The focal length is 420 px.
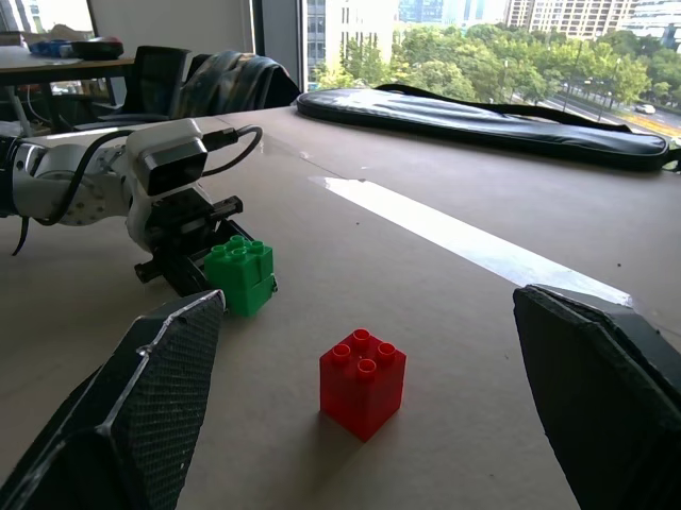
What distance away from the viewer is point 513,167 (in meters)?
0.568

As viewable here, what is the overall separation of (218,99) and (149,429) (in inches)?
42.46

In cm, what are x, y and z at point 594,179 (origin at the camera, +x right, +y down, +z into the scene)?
(33.4, -9.8, 52.8)

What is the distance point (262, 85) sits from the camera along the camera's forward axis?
1033mm

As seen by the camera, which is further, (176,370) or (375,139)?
(375,139)

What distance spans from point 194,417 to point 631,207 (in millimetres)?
511

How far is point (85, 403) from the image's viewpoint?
0.198 ft

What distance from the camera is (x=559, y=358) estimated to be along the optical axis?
0.258 feet

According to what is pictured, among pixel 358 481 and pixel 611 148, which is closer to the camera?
pixel 358 481

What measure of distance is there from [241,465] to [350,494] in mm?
51

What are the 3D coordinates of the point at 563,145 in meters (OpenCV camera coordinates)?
(0.332, -0.159, 0.596)

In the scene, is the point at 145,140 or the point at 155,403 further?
the point at 145,140

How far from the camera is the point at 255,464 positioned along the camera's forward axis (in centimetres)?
19.1

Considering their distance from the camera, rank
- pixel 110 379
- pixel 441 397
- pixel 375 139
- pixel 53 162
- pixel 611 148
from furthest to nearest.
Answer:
pixel 375 139 → pixel 611 148 → pixel 53 162 → pixel 441 397 → pixel 110 379

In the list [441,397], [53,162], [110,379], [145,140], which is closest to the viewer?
[110,379]

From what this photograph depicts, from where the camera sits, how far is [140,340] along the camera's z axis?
72 mm

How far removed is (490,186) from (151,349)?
49.2 centimetres

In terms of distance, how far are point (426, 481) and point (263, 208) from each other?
0.320 meters

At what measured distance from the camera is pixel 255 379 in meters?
0.236

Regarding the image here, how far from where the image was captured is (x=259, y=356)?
0.831 feet

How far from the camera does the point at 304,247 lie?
1.219 ft

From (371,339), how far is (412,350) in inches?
2.05

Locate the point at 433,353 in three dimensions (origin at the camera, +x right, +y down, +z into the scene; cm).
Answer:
(6.1, 5.9, 25.3)
